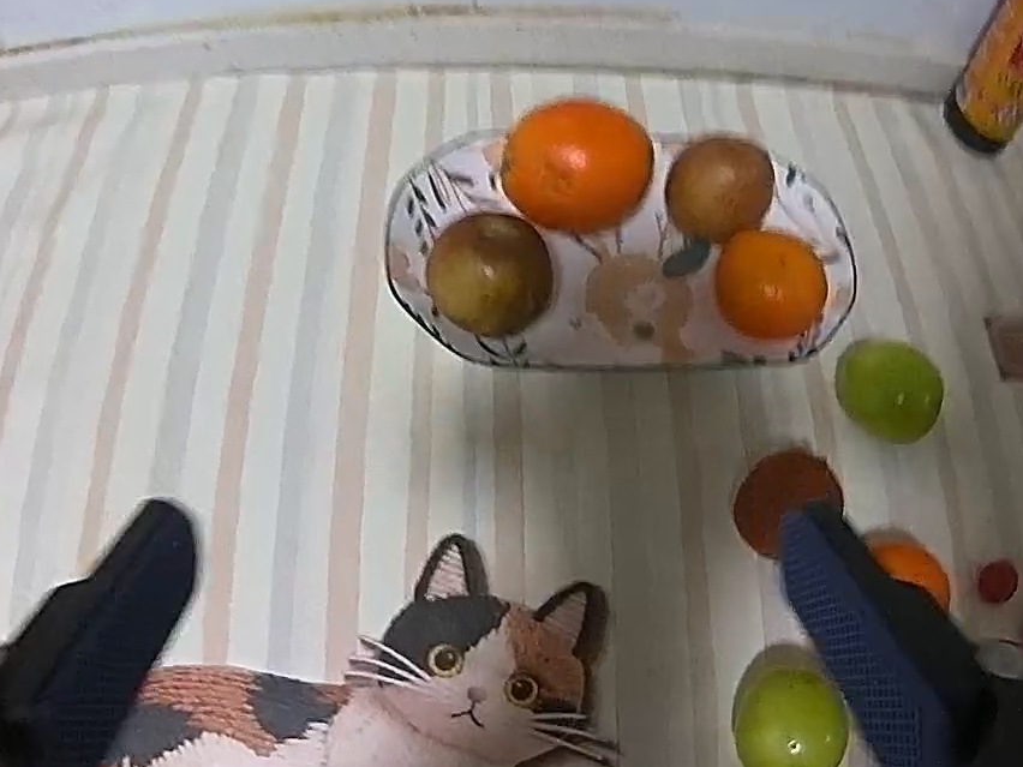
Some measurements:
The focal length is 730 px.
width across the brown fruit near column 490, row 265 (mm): 63
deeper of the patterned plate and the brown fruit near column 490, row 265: patterned plate
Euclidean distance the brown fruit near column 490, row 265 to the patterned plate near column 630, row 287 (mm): 99
